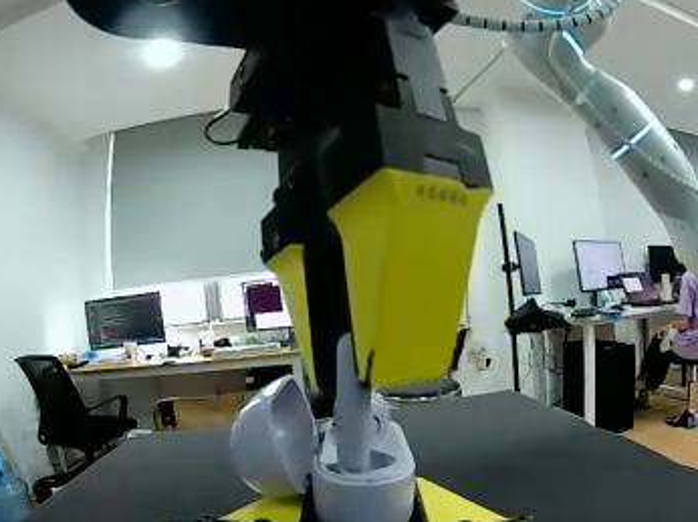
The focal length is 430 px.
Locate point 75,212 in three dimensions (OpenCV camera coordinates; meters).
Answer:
(-2.097, -0.446, 2.785)

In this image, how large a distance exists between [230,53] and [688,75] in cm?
322.2

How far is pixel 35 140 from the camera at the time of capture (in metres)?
2.28

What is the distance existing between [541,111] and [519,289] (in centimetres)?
145.8

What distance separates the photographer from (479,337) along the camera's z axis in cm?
288.2

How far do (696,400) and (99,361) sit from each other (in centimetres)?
397.7

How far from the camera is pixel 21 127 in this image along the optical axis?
2.12 m

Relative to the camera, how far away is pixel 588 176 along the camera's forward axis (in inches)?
114.86

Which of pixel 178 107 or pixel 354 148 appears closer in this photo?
pixel 354 148

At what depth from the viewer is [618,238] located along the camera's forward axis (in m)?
2.88

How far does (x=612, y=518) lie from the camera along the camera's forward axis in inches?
9.12

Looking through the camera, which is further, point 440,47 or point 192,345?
point 192,345

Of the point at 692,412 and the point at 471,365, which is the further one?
the point at 471,365

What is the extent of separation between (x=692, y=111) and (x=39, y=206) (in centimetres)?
527.4

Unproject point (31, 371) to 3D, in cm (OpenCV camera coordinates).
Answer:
(-164.4, 49.7, 168.3)

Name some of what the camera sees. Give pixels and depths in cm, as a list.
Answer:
- white earbud [354, 406]: 8.5 cm
- case [364, 518]: 7.9 cm

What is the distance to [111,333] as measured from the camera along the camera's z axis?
254.6cm

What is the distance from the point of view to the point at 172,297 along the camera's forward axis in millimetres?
2808
